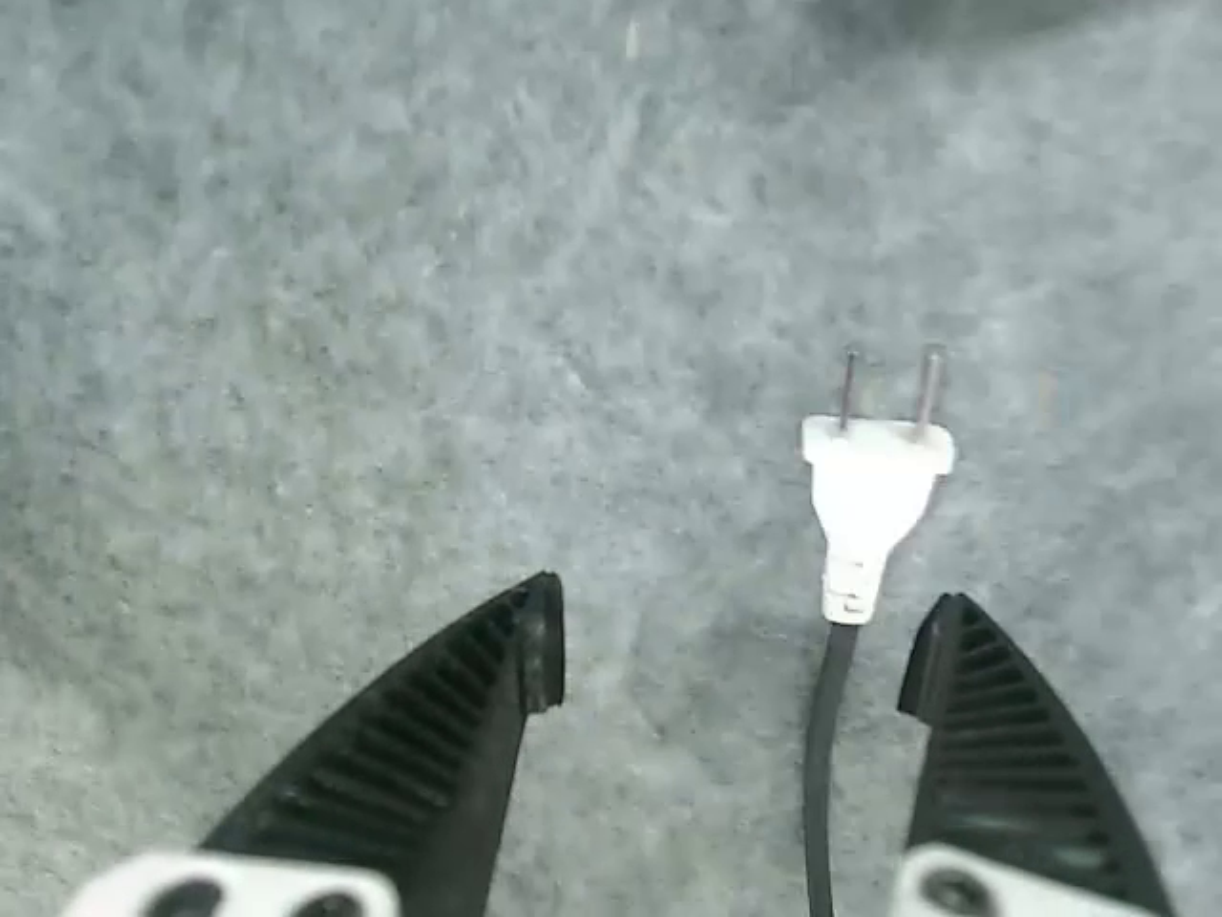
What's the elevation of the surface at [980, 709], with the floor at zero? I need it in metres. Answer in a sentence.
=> The surface at [980, 709] is 0.060 metres above the floor.
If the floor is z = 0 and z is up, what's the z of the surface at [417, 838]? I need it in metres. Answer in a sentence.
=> The surface at [417, 838] is 0.086 metres above the floor.
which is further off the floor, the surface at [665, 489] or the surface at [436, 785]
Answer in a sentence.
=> The one that's higher is the surface at [436, 785].
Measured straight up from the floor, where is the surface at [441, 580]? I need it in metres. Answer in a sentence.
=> The surface at [441, 580] is 0.000 metres above the floor.
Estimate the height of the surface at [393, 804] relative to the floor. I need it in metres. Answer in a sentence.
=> Relative to the floor, the height of the surface at [393, 804] is 0.083 metres.
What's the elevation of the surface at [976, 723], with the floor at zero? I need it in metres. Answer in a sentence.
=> Measured up from the floor, the surface at [976, 723] is at 0.063 metres.
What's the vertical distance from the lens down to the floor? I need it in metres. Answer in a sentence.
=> The camera is 0.139 metres above the floor.
